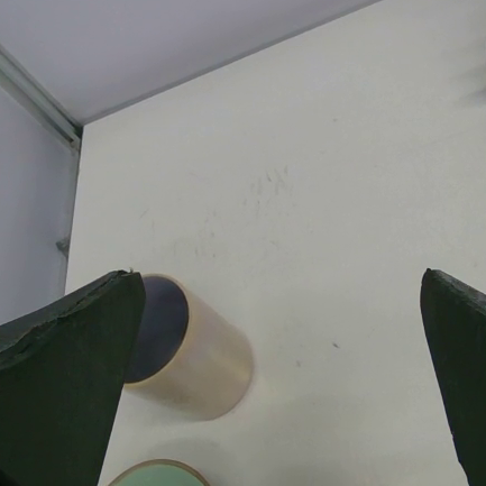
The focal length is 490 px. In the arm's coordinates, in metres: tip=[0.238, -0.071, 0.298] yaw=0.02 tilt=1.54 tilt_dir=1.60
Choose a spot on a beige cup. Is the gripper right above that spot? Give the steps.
Beige cup: pixel (189, 370)
Spot straight below the gripper: (395, 467)
Error right in the picture ≈ -0.129 m
Error up in the picture ≈ 0.055 m
Picture right, in the arm's axes = (cos(yaw), sin(yaw)) = (cos(0.02), sin(0.02)) = (1.000, 0.020)
Picture up, in the arm's axes = (-sin(yaw), cos(yaw)) = (-0.020, 1.000)
Move = error right × picture right + error up × picture up = -0.129 × (1.000, 0.020) + 0.055 × (-0.020, 1.000) = (-0.130, 0.052) m
Target = tip + move = (0.238, -0.071) + (-0.130, 0.052) = (0.108, -0.019) m
Distance to move = √((-0.130)² + 0.052²) = 0.140 m
Lined up (within 0.02 m)? 0.140 ≥ 0.02, so no
